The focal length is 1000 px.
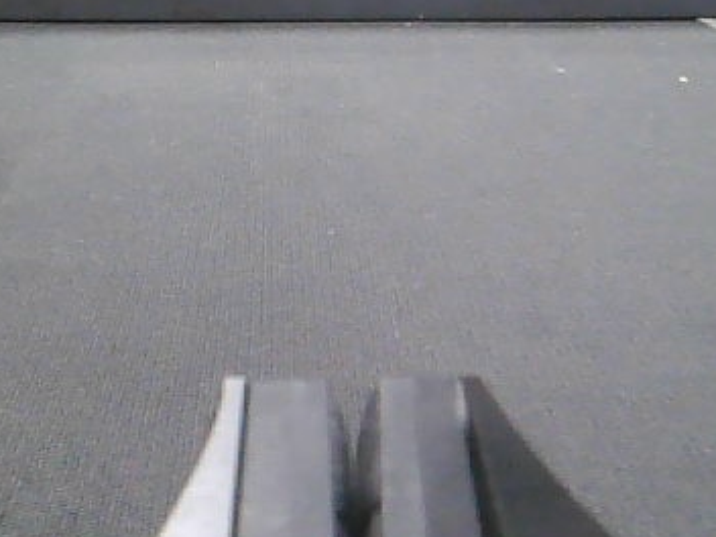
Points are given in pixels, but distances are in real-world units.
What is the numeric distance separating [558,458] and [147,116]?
434 mm

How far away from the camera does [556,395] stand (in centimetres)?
40.7

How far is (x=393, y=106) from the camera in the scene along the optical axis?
2.383 ft

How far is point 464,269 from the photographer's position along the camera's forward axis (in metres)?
0.501

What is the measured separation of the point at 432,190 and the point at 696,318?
7.16 inches

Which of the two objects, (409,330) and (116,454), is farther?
(409,330)

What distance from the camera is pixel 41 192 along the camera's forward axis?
586 mm

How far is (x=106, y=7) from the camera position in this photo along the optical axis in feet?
3.093

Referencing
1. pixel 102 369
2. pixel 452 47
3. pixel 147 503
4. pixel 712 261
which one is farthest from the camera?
pixel 452 47

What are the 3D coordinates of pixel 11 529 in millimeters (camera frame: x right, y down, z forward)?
(-114, 85, 339)

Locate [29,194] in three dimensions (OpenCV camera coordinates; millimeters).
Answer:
(-191, -44, 583)

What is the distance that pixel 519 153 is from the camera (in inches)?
25.39

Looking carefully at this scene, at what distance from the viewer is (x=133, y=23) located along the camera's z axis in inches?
37.19

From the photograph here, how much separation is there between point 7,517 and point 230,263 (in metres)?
0.190

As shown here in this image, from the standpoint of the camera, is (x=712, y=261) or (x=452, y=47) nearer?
(x=712, y=261)

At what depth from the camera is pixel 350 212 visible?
1.839 ft

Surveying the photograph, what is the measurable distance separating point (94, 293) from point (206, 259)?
2.34 inches
